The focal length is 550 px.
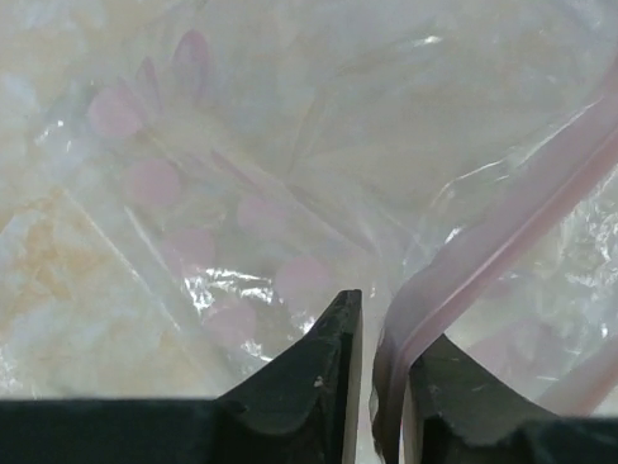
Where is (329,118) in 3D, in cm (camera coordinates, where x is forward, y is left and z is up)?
(33.5, -1.4, 6.9)

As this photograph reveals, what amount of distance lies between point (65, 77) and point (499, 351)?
303mm

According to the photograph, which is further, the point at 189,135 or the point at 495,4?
the point at 495,4

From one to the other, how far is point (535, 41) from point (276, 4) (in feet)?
0.56

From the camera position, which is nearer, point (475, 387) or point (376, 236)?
point (475, 387)

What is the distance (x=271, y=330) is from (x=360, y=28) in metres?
0.19

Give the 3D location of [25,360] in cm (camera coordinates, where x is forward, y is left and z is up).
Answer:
(30.9, 14.9, -6.9)

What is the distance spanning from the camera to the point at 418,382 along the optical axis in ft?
0.29

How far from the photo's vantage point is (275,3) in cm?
33.7

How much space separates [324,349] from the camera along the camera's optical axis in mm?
103

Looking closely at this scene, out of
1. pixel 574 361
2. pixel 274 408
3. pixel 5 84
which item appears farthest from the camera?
pixel 574 361

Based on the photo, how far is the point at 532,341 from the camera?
34.0cm

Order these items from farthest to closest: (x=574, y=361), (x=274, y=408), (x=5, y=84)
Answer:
(x=574, y=361), (x=5, y=84), (x=274, y=408)

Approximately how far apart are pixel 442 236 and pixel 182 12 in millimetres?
205

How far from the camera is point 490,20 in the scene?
35.1 cm

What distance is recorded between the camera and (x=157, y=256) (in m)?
0.32

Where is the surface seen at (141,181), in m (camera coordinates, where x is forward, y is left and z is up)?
(0.322, 0.093, 0.028)

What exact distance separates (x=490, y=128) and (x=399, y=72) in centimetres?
6.9

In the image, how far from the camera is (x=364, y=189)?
33.4cm

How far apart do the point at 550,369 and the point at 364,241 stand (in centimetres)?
14.9

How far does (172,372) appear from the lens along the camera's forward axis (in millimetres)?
316

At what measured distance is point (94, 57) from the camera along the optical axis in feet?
1.06

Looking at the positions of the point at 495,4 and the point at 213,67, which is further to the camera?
the point at 495,4
